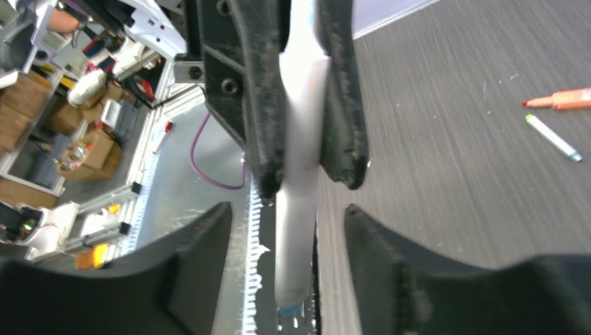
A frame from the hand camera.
> How much more forward travel do the fingers need to be level with the white-bodied pen seen at (x=536, y=123) (cm)?
21.6 centimeters
> Operator question: is the white-bodied pen seen at (x=536, y=123) to the gripper's left in this view? Return a boolean.
false
